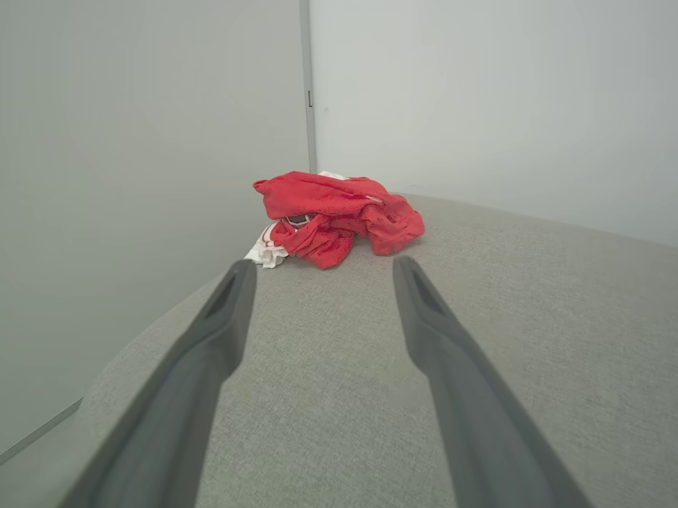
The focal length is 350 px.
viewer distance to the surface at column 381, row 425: 230 millimetres
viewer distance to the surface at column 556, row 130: 593 millimetres
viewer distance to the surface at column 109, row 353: 617 millimetres
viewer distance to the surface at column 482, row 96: 635 millimetres
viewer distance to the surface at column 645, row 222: 577 millimetres
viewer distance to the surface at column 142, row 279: 626 millimetres
